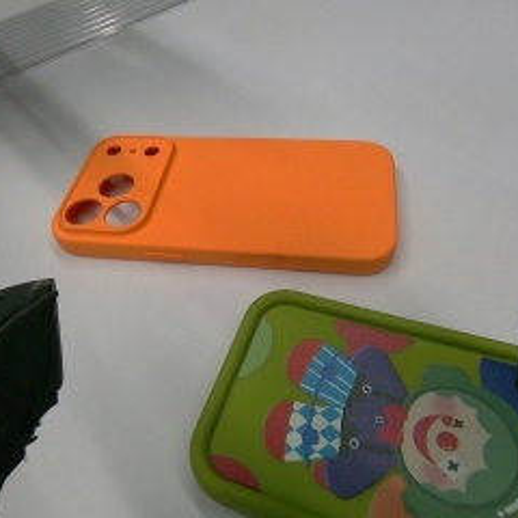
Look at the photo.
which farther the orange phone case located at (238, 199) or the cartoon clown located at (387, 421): orange phone case
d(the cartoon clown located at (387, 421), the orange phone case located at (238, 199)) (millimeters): 112
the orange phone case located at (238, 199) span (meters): 0.150
